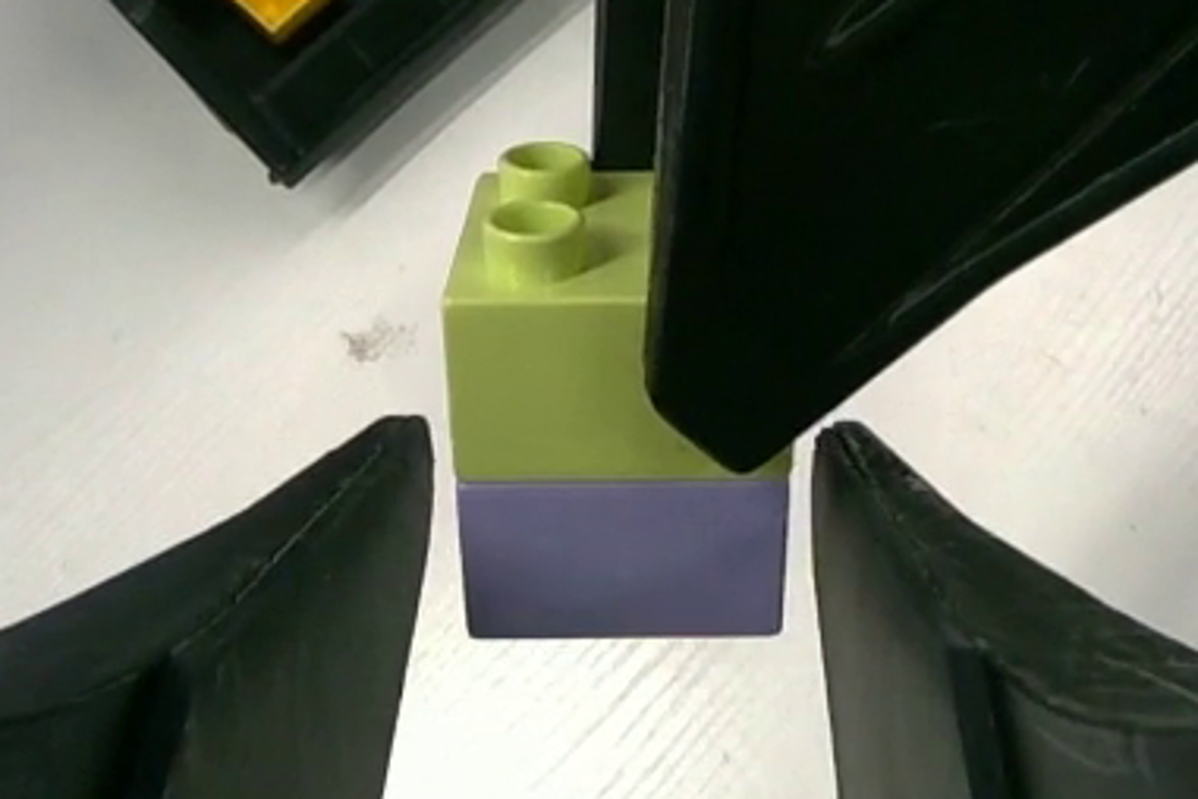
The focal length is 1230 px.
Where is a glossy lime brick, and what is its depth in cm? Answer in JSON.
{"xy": [548, 287], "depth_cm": 11.0}
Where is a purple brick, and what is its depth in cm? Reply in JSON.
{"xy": [583, 555], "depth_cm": 12.2}
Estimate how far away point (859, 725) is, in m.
0.109
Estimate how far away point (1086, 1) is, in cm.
8.9
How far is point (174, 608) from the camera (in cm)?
8.7
